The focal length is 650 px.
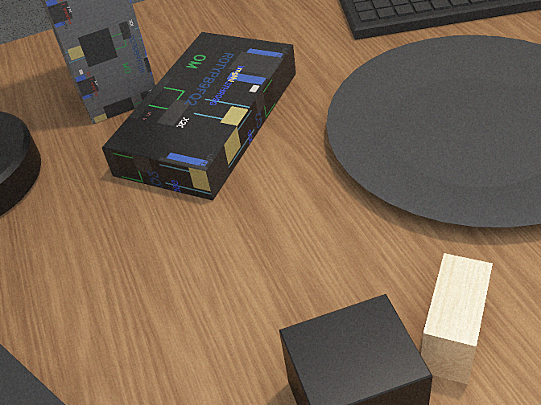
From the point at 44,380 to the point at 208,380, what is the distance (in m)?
0.11

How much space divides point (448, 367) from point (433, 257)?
3.83 inches

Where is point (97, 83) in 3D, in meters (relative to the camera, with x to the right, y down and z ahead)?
(-0.159, -0.109, 0.601)

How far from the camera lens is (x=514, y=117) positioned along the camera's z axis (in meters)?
0.56

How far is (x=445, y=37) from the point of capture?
0.63m

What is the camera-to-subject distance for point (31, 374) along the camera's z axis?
1.204ft

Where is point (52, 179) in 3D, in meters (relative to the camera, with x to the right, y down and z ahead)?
(-0.193, -0.020, 0.577)

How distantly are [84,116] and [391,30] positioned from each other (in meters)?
0.32

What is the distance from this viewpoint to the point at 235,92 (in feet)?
1.90

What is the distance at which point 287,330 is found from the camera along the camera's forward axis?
14.54 inches

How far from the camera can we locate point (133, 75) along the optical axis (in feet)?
2.01

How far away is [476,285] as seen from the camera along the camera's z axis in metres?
0.40

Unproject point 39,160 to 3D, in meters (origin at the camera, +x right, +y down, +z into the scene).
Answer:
(-0.207, -0.038, 0.586)

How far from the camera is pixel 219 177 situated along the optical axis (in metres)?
0.54

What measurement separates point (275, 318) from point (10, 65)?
458 millimetres

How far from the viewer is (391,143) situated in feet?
1.82
